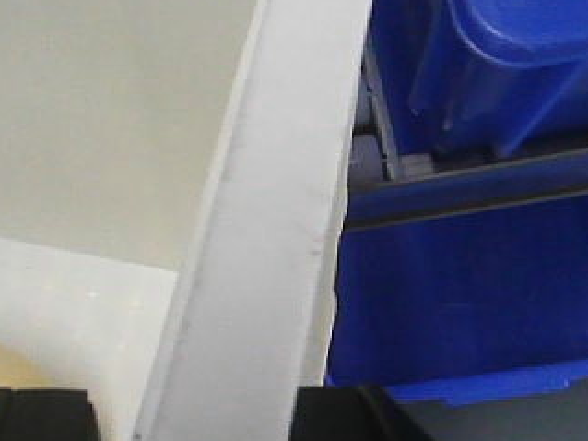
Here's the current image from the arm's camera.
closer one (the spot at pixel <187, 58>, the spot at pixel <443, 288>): The spot at pixel <187, 58>
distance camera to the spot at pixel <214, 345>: 0.099 m
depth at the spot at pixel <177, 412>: 0.094 m
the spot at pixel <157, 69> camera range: 0.241 m
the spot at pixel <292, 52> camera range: 0.125 m
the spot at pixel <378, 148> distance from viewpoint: 0.473 m
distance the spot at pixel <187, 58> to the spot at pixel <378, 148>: 0.249 m
